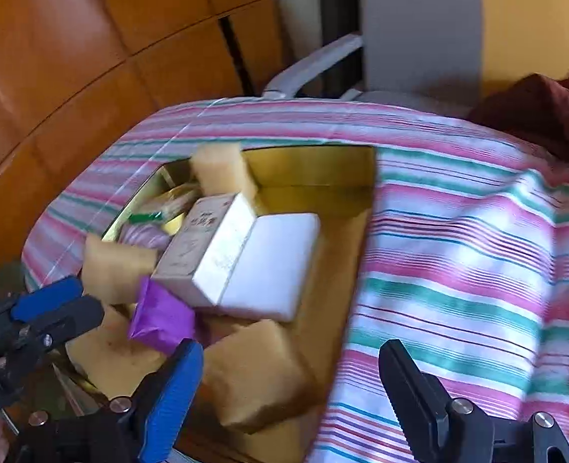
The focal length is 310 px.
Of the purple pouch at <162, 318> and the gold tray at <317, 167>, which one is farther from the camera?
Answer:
the gold tray
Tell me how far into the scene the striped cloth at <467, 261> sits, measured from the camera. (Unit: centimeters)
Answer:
approximately 22 cm
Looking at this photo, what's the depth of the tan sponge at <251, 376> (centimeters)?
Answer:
approximately 17 cm
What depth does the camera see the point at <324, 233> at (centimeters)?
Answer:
approximately 29 cm
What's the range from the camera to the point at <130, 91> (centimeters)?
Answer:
approximately 79 cm
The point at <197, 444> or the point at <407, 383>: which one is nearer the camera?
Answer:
the point at <407, 383>
